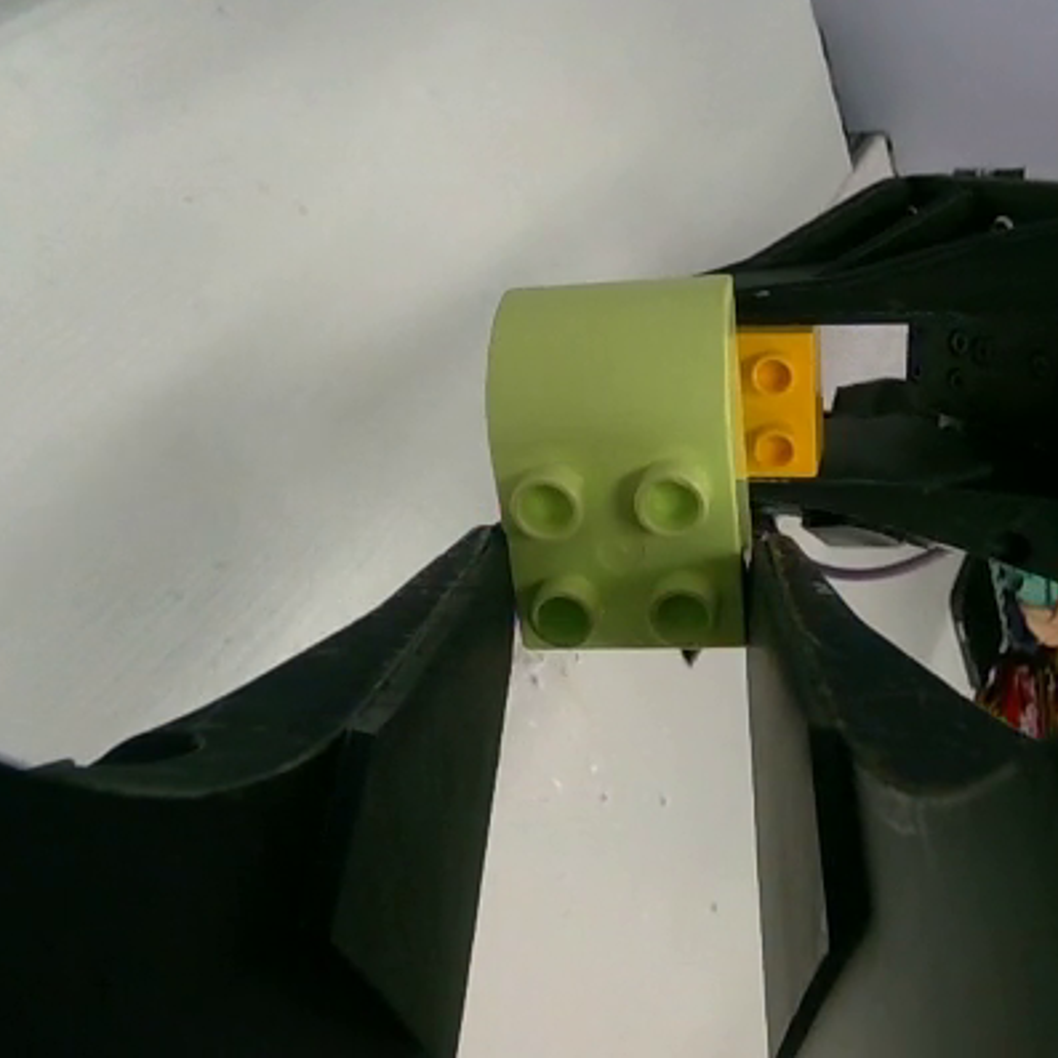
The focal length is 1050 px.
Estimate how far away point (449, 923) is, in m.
0.105
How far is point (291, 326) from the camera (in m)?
0.368
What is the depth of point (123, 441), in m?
0.321
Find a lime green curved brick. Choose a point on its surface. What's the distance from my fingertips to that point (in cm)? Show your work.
Where the fingertips would meet: at (623, 552), depth ≈ 14.9 cm
Lime green curved brick: at (614, 406), depth ≈ 13.0 cm
Ahead = object depth − fingertip depth = 13.0 − 14.9 = -1.9 cm
Right of the fingertips ≈ 0.0 cm
Down from the fingertips ≈ -2.0 cm
Straight-line distance = √(ahead² + right² + down²) = √((-1.9)² + 0.0² + (-2.0)²) = 2.8 cm
